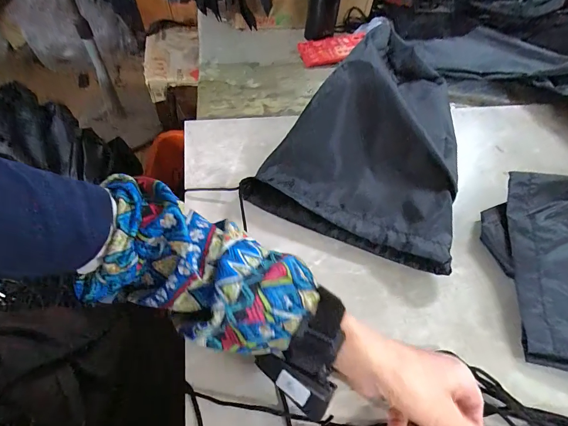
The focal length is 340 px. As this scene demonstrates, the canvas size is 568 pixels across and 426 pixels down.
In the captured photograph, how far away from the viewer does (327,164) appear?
463mm

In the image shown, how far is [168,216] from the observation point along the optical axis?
259 mm

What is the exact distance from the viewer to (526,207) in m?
0.433

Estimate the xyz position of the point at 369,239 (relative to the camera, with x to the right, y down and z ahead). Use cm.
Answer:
(10.4, 3.2, 40.7)

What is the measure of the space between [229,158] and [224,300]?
11.02 inches

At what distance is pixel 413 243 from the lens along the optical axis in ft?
1.294

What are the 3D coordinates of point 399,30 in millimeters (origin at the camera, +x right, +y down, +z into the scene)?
(231, -365, 671)

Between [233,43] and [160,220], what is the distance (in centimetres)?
61.0

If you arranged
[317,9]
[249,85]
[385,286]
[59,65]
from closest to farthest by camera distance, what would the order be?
1. [385,286]
2. [249,85]
3. [317,9]
4. [59,65]

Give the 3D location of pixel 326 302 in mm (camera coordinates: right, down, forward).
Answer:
(34, 71, 266)

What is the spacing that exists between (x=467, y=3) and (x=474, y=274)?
0.651m

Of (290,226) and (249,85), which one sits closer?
(290,226)

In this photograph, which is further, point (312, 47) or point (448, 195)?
point (312, 47)

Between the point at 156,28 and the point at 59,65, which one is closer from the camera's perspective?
the point at 156,28

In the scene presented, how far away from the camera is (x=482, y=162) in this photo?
0.518m

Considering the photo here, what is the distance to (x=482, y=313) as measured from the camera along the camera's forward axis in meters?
0.382

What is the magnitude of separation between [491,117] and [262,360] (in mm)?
583

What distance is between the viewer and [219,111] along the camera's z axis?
59.3 centimetres

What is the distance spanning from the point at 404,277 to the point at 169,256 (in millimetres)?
278

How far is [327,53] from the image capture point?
674 mm

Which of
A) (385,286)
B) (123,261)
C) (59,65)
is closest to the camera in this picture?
(123,261)

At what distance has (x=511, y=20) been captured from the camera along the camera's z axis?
766 millimetres

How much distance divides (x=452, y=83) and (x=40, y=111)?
0.906 m
